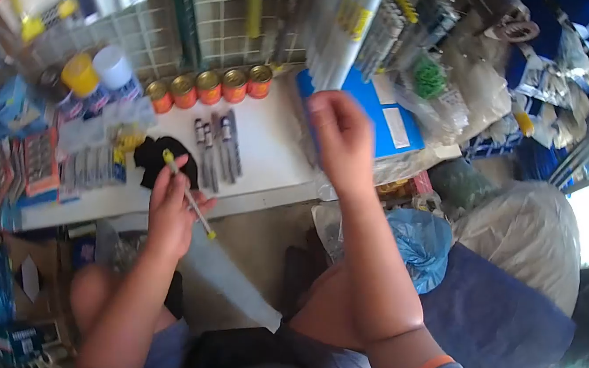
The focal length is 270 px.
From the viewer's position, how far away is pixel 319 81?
43.6cm

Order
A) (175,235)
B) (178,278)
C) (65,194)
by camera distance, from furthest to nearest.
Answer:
(178,278), (65,194), (175,235)

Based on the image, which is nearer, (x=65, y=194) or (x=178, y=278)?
(x=65, y=194)

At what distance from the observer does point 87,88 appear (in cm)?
36.8

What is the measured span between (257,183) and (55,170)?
457 millimetres

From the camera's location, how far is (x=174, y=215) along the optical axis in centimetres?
35.8

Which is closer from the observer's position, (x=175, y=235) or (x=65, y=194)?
(x=175, y=235)

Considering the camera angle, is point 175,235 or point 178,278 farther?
point 178,278

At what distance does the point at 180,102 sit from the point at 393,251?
51.4 centimetres

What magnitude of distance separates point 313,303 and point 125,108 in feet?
1.719

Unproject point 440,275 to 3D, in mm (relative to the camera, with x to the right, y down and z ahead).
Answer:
(422, 256, 662)

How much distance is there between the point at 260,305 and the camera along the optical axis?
803 millimetres

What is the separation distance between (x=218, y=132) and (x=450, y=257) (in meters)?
0.750

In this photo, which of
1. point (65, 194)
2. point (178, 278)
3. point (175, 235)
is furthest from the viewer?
point (178, 278)

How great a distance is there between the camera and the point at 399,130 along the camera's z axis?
1.961ft

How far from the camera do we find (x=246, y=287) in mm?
815

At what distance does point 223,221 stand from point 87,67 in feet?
2.135

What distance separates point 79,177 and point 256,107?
1.403ft

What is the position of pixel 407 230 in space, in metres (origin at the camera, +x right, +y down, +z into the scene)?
(0.305, 0.123, 0.676)

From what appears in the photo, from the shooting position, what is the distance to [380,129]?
582 millimetres

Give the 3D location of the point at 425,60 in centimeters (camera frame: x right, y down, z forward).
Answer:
(31.8, -29.0, 54.4)

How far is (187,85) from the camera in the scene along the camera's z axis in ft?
1.735

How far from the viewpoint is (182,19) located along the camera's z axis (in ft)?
1.158
